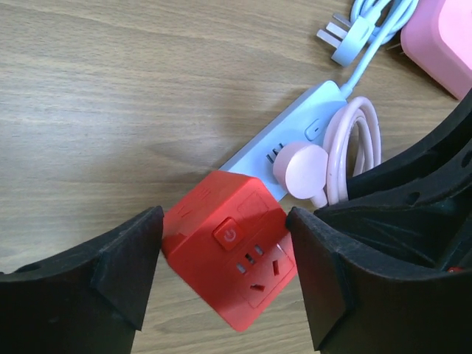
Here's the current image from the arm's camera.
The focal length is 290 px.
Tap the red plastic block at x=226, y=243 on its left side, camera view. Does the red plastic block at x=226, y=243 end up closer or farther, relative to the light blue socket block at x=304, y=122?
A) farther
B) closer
B) closer
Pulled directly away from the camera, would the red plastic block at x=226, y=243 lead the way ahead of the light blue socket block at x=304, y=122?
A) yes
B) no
B) no
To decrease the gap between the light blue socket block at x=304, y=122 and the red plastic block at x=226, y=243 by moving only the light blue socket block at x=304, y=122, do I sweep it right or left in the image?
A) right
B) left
B) left
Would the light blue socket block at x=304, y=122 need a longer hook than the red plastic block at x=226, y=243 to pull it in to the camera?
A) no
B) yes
B) yes
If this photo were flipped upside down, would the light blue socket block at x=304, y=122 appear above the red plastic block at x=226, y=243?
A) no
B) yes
A) no
